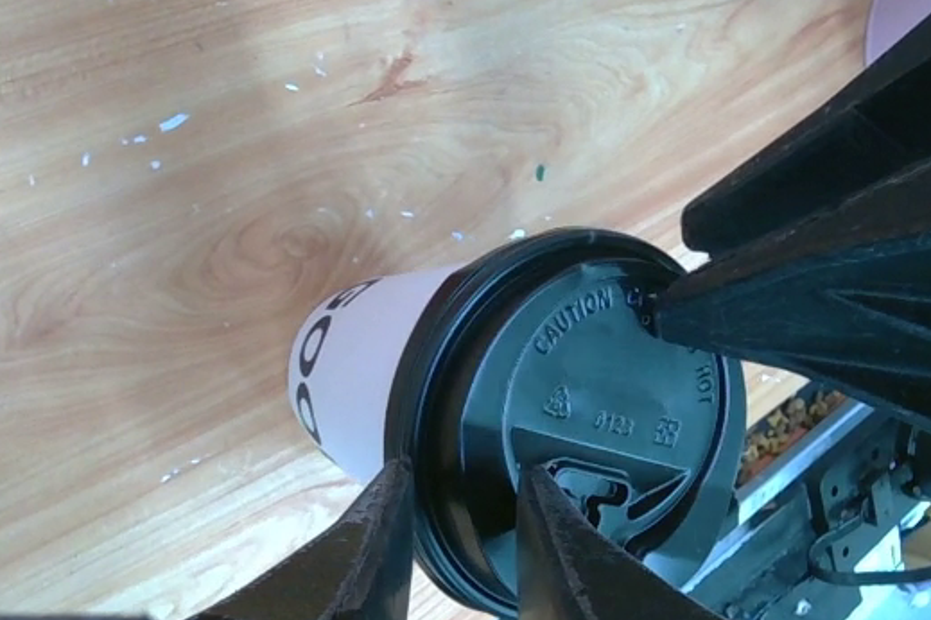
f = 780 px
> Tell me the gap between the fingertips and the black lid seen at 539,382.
Close to 2.4 cm.
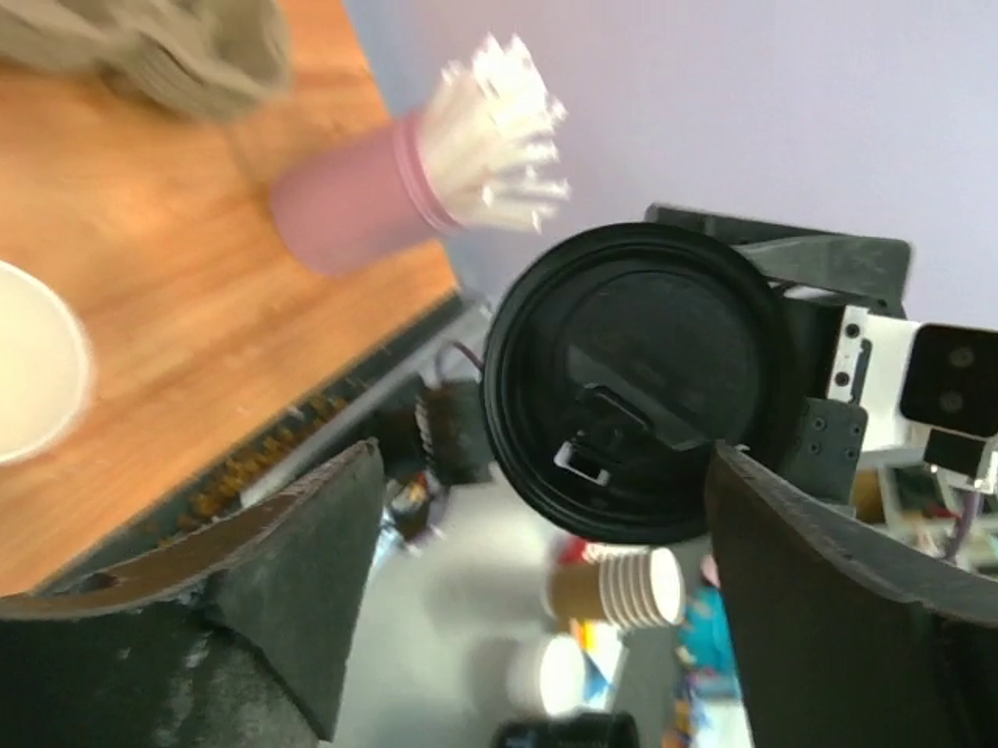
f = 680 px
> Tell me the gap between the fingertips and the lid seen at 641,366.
Close to 6.2 cm.
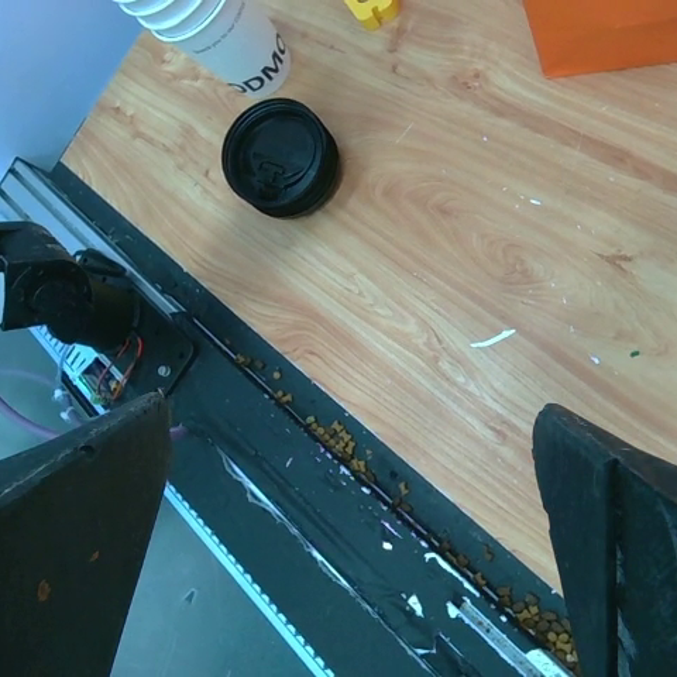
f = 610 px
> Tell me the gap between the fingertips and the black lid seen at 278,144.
Close to 40.8 cm.
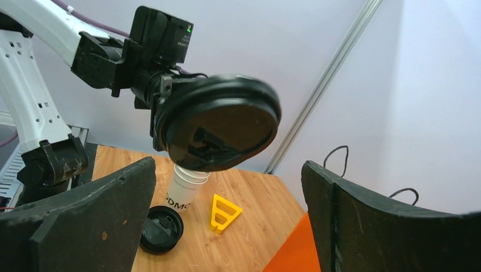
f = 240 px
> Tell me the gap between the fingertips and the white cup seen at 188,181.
Close to 44.4 cm.
